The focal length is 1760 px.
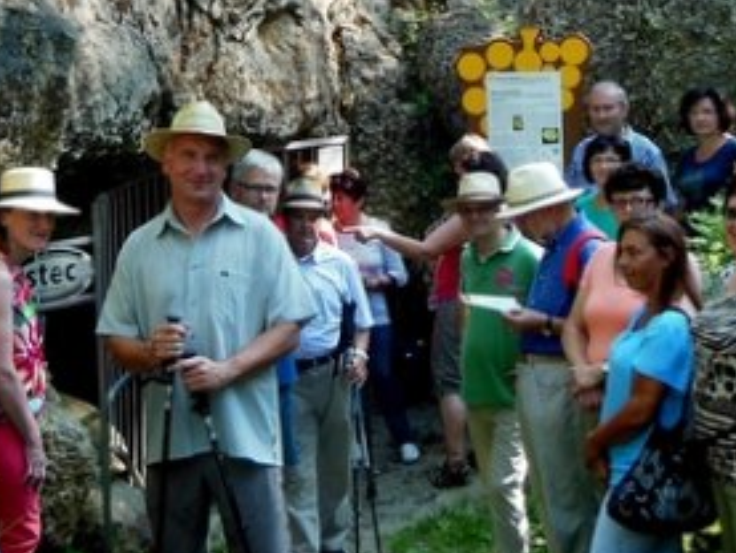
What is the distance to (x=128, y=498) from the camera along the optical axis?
8792 millimetres

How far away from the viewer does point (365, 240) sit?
33.8ft

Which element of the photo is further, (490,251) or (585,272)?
(490,251)

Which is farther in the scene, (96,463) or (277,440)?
(96,463)

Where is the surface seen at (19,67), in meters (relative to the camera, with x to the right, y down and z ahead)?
(-1.68, -1.01, 8.61)

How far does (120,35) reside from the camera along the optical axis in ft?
32.0

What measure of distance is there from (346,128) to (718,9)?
109 inches

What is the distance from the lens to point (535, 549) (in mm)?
8973

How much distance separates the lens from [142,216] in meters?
10.9

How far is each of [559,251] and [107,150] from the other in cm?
305

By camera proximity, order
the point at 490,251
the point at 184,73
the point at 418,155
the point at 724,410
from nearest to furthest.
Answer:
the point at 724,410 < the point at 490,251 < the point at 184,73 < the point at 418,155

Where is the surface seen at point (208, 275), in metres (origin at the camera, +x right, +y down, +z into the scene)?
(-0.55, 0.00, 6.07)

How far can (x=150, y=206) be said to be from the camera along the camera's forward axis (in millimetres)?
10960

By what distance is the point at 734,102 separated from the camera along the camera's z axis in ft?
40.1

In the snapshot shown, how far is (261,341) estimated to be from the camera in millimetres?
6030

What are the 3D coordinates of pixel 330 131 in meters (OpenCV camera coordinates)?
(-0.26, -1.01, 12.29)

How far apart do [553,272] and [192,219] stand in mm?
1865

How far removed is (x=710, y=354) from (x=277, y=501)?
61.9 inches

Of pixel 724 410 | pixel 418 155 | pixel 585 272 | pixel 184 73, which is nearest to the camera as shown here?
pixel 724 410

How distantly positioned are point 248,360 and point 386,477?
5.16 metres

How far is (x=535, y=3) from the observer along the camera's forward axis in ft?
43.0

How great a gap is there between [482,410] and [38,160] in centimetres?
254

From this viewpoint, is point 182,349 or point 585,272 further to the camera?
point 585,272
